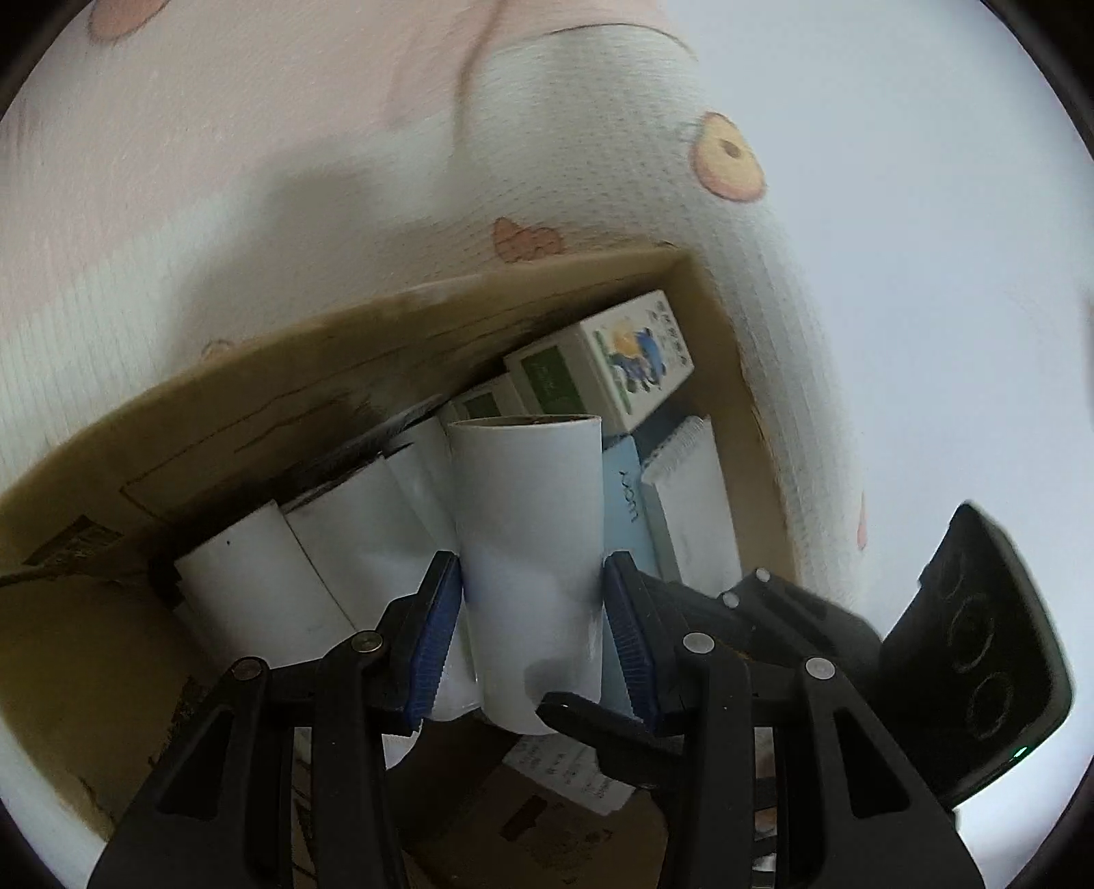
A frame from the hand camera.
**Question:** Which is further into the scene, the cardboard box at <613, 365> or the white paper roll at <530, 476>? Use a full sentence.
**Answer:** Comparing the cardboard box at <613, 365> with the white paper roll at <530, 476>, the object at greater depth is the cardboard box.

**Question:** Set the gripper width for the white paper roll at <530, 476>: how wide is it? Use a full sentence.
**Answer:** To grasp the white paper roll at <530, 476>, the gripper must open about 0.038 m.

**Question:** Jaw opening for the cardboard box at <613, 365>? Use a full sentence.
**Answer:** The span of the cardboard box at <613, 365> from edge to edge is 0.049 m.

